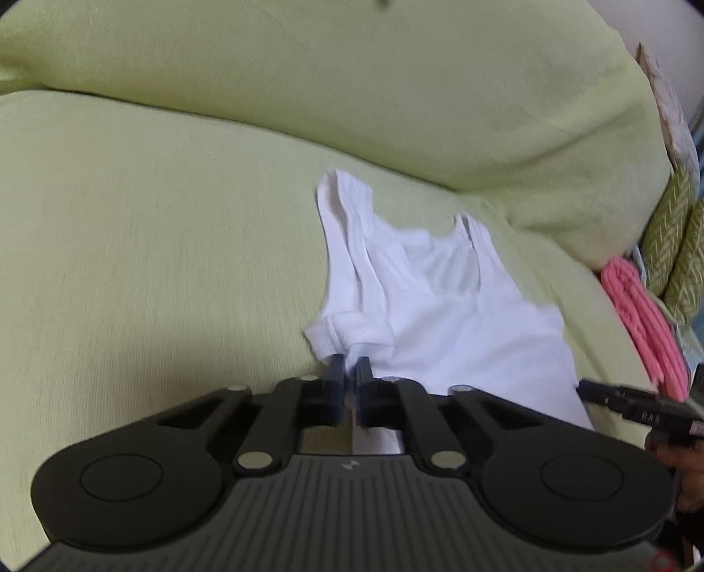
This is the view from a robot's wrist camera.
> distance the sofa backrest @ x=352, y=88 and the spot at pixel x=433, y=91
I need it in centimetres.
Close to 9.6 centimetres.
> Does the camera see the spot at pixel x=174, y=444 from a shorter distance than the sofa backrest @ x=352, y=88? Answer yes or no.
Yes
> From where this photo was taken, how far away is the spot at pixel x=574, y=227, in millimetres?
It's about 605 millimetres away.
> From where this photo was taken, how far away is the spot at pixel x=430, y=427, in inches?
Roughly 2.8 inches.
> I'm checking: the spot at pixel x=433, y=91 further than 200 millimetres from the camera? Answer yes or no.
Yes
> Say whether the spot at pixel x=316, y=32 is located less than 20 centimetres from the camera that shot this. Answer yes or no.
No
